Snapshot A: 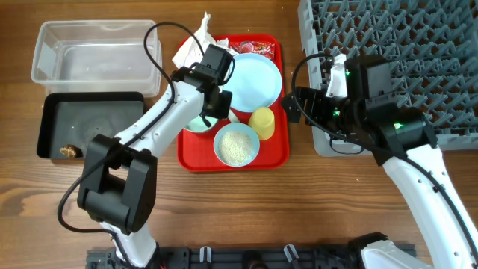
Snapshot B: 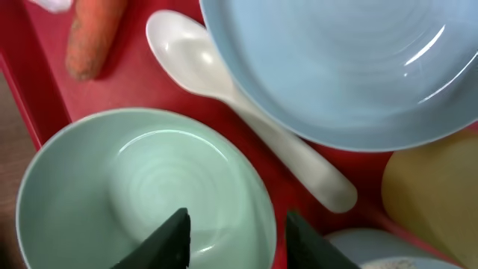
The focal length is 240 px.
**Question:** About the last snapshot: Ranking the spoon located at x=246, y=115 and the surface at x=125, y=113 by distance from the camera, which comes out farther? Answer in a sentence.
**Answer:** Of the spoon located at x=246, y=115 and the surface at x=125, y=113, the more distant from the viewpoint is the spoon located at x=246, y=115.

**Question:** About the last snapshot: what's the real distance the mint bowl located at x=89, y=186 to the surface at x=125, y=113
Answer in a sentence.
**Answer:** The straight-line distance between the mint bowl located at x=89, y=186 and the surface at x=125, y=113 is 5.0 centimetres.

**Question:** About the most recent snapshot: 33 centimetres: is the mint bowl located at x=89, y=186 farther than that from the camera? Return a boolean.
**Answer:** false

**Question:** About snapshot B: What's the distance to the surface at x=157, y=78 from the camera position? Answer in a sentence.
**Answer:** The range from the camera to the surface at x=157, y=78 is 14.4 centimetres.

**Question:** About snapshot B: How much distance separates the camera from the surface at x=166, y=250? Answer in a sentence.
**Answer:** The scene depth at the surface at x=166, y=250 is 6.6 centimetres.

